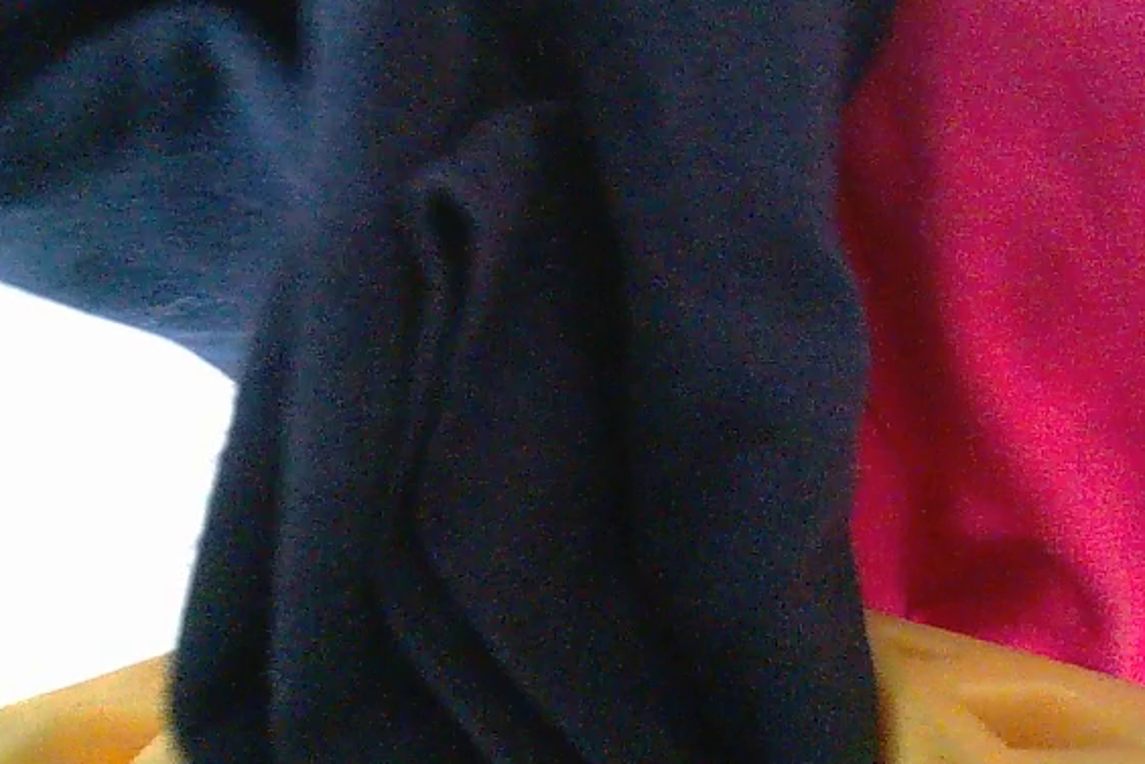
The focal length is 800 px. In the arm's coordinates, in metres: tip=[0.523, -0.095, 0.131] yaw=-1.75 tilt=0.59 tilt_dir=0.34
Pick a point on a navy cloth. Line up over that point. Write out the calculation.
Navy cloth: at (524, 582)
Going straight down, the gripper lands at: (570, 649)
Offset right in the image ≈ 0.005 m (measured parallel to the ground, though from here the point appears left of the landing spot)
Offset up in the image ≈ 0.014 m
Image right, in the arm's axes = (cos(yaw), sin(yaw)) = (cos(-1.75), sin(-1.75)) = (-0.178, -0.984)
Image up, in the arm's axes = (-sin(yaw), cos(yaw)) = (0.984, -0.178)
Move = offset right × image right + offset up × image up = 0.005 × (-0.178, -0.984) + 0.014 × (0.984, -0.178) = (0.013, -0.007) m
Target = tip + move = (0.523, -0.095) + (0.013, -0.007) = (0.536, -0.102) m
Length of the move = √(0.013² + (-0.007)²) = 0.015 m
Already lined up (within 0.02 m)? 0.015 < 0.02, so yes
